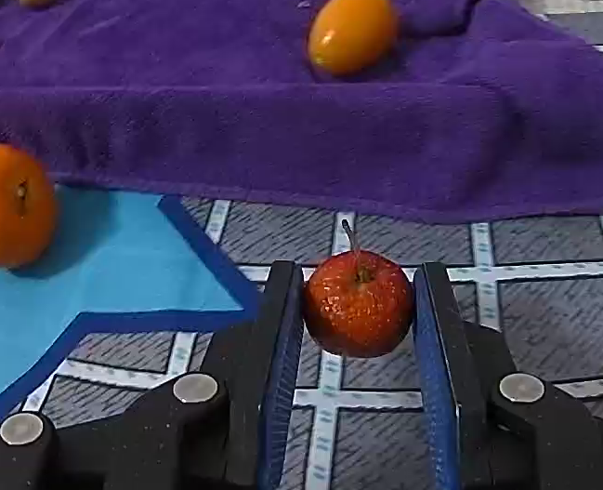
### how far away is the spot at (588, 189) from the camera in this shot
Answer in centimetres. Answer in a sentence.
Seen from the camera, the spot at (588, 189) lies at a depth of 16.5 cm.

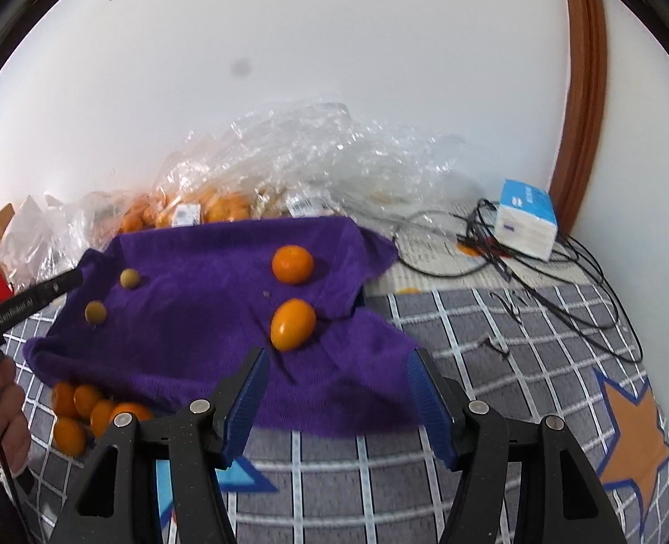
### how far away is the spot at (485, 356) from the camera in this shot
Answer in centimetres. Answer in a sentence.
Seen from the camera, the spot at (485, 356) lies at a depth of 19.2 cm.

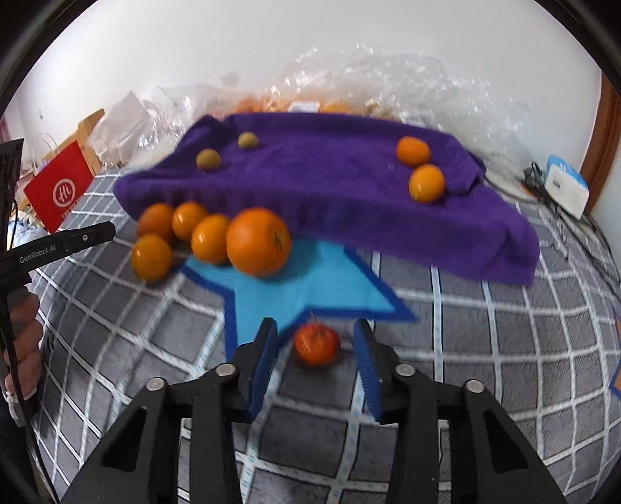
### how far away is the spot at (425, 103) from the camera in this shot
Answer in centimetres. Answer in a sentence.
Seen from the camera, the spot at (425, 103) lies at a depth of 28.2 cm.

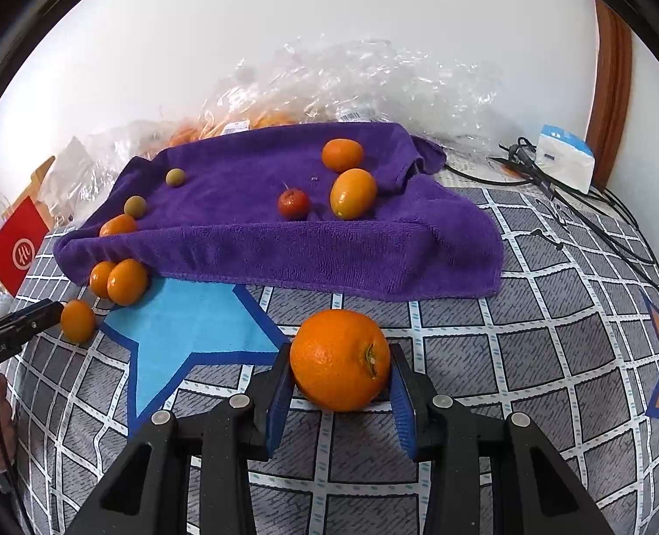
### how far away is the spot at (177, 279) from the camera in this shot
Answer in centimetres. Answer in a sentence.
Seen from the camera, the spot at (177, 279) lies at a depth of 17.2 cm.

